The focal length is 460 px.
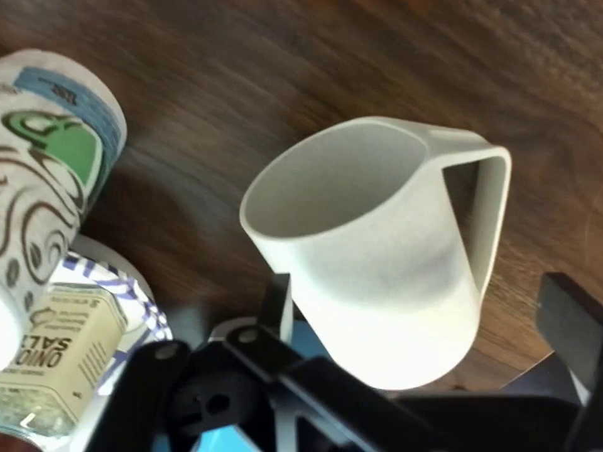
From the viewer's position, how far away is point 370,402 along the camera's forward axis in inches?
3.35

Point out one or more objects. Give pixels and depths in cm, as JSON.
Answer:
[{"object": "spice jar", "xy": [44, 351], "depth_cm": 25.5}, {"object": "handle", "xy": [489, 213], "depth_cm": 21.0}]

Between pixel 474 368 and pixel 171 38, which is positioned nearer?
pixel 171 38

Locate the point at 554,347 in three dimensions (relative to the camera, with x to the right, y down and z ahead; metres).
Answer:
(0.082, 0.039, 0.144)

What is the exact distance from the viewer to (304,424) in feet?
0.314

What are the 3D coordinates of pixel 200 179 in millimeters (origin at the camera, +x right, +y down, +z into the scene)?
(-51, -23, 238)

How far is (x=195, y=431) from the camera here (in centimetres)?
11.3

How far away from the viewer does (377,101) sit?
0.656 ft

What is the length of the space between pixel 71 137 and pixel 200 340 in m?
0.185

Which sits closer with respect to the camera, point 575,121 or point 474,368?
point 575,121

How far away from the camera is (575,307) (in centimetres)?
13.0

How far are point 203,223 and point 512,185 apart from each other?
16.1 centimetres

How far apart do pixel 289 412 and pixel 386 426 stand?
2.4 cm

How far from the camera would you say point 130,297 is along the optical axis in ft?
0.784

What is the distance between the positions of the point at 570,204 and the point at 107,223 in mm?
245

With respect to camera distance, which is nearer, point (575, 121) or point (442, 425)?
point (442, 425)

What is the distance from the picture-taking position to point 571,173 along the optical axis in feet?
0.691

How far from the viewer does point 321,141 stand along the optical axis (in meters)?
0.199
